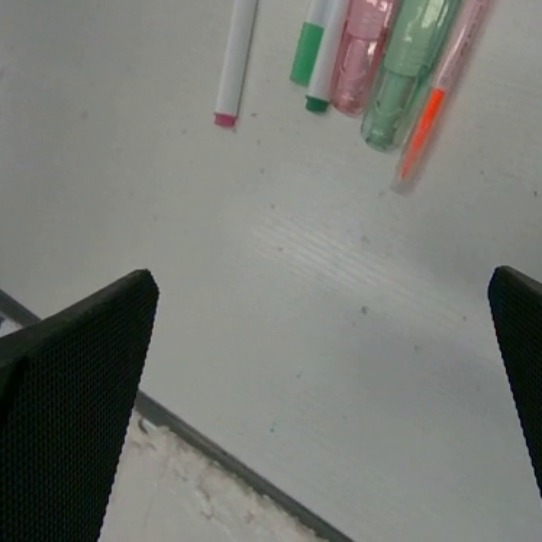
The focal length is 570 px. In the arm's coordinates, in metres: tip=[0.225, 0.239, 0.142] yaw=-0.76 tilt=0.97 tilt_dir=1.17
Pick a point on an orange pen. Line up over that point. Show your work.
Orange pen: at (471, 16)
Going straight down, the gripper lands at: (453, 242)
Error right in the image ~ 0.011 m
Error up in the image ~ 0.103 m
Image right, in the arm's axes = (cos(yaw), sin(yaw)) = (cos(-0.76), sin(-0.76)) = (0.725, -0.689)
Image up, in the arm's axes = (-sin(yaw), cos(yaw)) = (0.689, 0.725)
Move = error right * image right + error up * image up = 0.011 * (0.725, -0.689) + 0.103 * (0.689, 0.725) = (0.079, 0.067) m
Target = tip + move = (0.225, 0.239) + (0.079, 0.067) = (0.304, 0.306) m
Distance to move = sqrt(0.079**2 + 0.067**2) = 0.104 m
Lined up before the move (within 0.02 m)? 0.104 >= 0.02, so no
